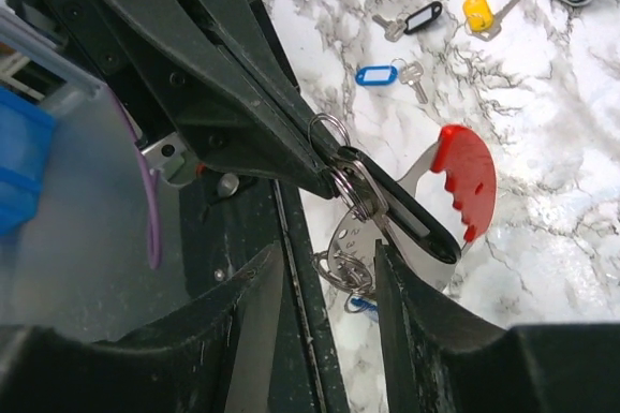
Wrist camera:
(1) To widen the gap between the blue-tagged key near <370, 76> and the yellow-tagged key near <477, 12>, which way in the picture should the blue-tagged key near <370, 76> be slid, left or right?
Solution: Left
(2) Viewed upside down, would the yellow-tagged key near <477, 12> look lower in the photo than the blue-tagged key near <370, 76>?
Solution: Yes
(3) Loading items starting from the right side of the image, is the blue-tagged key near <370, 76> loaded after or before the yellow-tagged key near <477, 12>?
Solution: After
(4) In standard image coordinates, where y grows downward, which of the yellow-tagged key near <477, 12> or the blue-tagged key near <370, 76> has the smaller y value?
Solution: The yellow-tagged key
